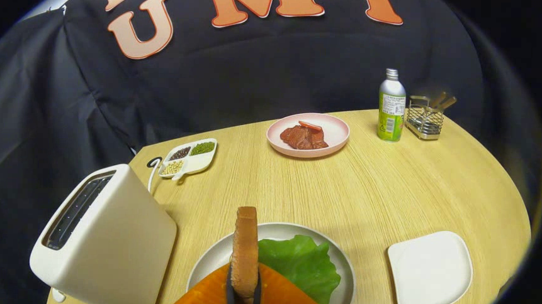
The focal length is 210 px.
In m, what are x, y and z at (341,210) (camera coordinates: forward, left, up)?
(0.297, -0.113, -0.100)

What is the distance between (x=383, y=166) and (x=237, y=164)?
1.052 feet

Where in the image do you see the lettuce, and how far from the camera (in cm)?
(303, 264), 19.5 cm

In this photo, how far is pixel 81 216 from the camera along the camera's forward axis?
0.145 m

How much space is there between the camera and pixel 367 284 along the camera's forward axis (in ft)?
0.575

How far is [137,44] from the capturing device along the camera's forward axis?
58.1cm

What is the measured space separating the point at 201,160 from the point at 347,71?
0.569 meters

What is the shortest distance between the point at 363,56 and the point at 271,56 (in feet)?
1.016

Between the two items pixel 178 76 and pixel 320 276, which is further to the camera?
pixel 178 76

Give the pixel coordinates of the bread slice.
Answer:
(245,252)

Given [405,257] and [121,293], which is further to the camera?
[405,257]

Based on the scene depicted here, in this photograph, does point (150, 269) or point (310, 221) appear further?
point (310, 221)

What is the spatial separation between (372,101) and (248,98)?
44.7 cm

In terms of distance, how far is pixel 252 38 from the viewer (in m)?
0.578

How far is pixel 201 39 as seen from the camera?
0.585 metres

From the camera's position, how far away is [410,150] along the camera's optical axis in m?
0.411

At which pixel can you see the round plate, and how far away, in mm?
(214, 257), 227 mm

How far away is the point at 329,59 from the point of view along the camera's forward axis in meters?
0.604

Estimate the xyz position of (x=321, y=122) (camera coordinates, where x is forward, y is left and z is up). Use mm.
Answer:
(562, -141, 96)

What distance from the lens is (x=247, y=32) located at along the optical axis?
1.853 feet
